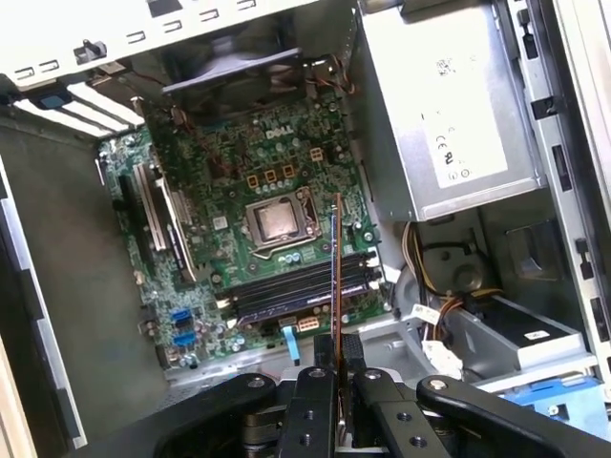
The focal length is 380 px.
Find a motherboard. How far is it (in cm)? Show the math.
Location: (220, 191)
Edges: (127, 246), (362, 187)
Size in pixels = sqrt((362 - 127)**2 + (246 - 187)**2) = 242 px
Physical size ~ 24.3 cm
Distance from the camera = focal length * physical size / size in pixels = 380 * 24.3 / 242 = 38.2 cm
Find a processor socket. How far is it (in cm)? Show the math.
Location: (276, 221)
Edges: (250, 234), (315, 213)
Size in pixels = sqrt((315 - 250)**2 + (234 - 213)**2) = 68 px
Physical size ~ 6.8 cm
Distance from the camera = focal length * physical size / size in pixels = 380 * 6.8 / 68 = 38.0 cm
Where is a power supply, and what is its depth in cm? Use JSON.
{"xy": [449, 105], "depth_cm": 22.6}
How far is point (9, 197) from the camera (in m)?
0.228
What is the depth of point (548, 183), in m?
0.225
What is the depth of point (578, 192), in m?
0.215
